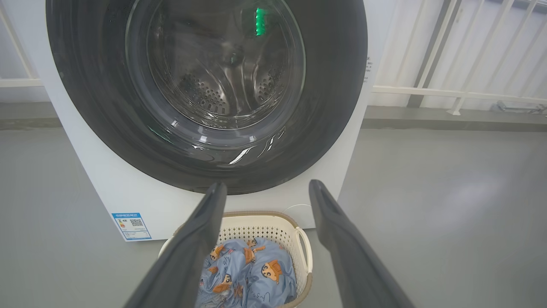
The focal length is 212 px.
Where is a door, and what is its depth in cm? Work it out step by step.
Location: (337, 85)
Opposite edges: (69, 97), (358, 97)
Size in pixels = 358 - 69 = 289 px
Physical size ~ 48.9 cm
Depth = focal length * physical size / size in pixels = 212 * 48.9 / 289 = 35.9 cm
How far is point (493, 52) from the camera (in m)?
1.29
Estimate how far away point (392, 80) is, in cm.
140.8
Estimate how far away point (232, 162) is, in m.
0.44
